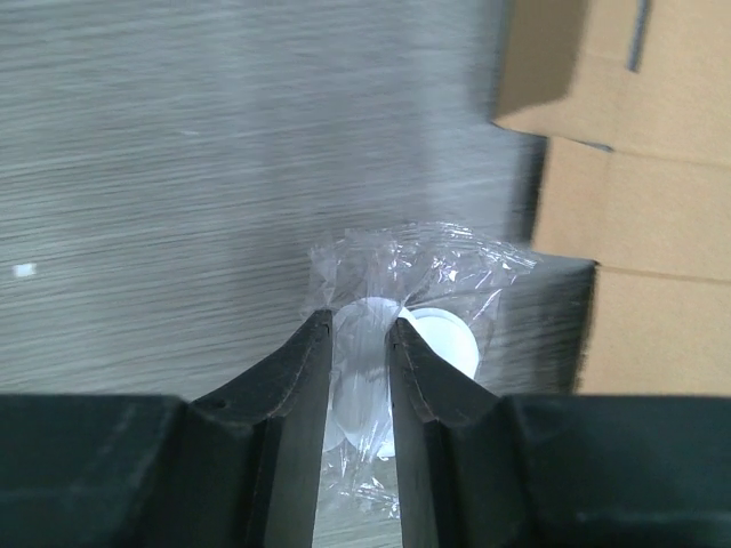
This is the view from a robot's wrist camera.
Q: How far is the box at (631, 80) beyond where the jaws currently end, along the gripper axis?
A: 9.4 cm
Q: To get my fingers lined up with the box at (631, 80), which way and how far do I move sideways?
A: Right 10.9 cm
